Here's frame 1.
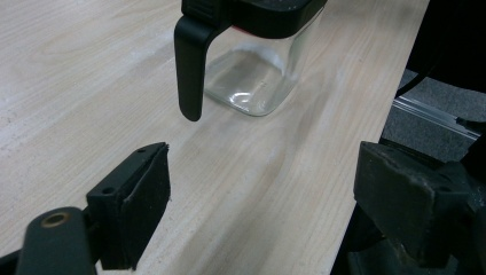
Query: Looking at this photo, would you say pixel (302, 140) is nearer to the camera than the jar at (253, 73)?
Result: Yep.
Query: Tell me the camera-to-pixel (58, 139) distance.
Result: 158 mm.
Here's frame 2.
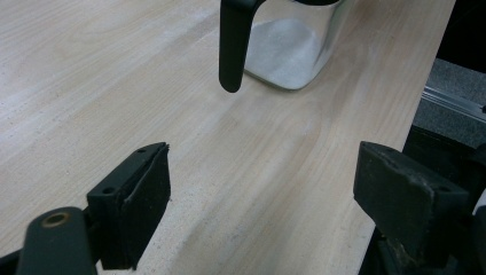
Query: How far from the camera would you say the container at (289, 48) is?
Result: 162 mm.
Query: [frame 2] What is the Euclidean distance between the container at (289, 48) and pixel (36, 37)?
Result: 207 mm.
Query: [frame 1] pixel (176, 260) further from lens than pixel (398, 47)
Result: Nope.
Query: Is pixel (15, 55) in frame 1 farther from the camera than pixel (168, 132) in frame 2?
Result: Yep.
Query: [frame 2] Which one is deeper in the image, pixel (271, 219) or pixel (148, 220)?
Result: Pixel (271, 219).
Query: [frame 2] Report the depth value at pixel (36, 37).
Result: 204 mm.
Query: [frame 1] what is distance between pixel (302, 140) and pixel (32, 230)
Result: 150 mm.
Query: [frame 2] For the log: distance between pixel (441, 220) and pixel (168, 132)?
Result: 141 mm.
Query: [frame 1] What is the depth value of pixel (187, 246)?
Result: 129 mm.
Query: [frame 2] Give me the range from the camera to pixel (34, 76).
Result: 181 mm.
